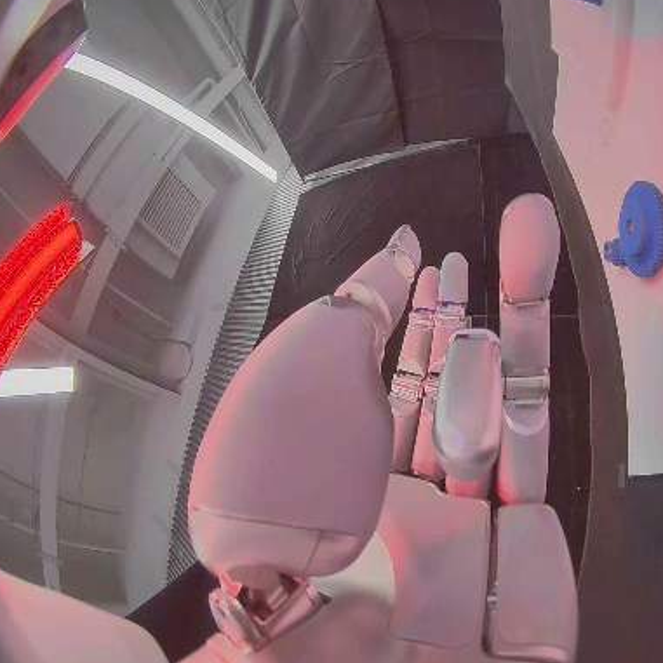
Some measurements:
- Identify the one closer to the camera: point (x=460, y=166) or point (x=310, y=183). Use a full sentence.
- In the depth comparison of point (x=460, y=166) and point (x=310, y=183), the closer one is point (x=460, y=166).
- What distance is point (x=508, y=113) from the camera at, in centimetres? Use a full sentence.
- In this image, the depth of point (x=508, y=113) is roughly 70.2 centimetres.
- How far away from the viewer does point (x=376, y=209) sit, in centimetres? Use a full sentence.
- From the viewpoint of this photo, point (x=376, y=209) is 102.9 centimetres away.
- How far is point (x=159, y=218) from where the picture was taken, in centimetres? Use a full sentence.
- The distance from the camera to point (x=159, y=218) is 142.7 centimetres.
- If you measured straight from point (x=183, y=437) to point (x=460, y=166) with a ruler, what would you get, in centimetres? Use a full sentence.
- Point (x=183, y=437) and point (x=460, y=166) sit about 203.8 centimetres from each other.
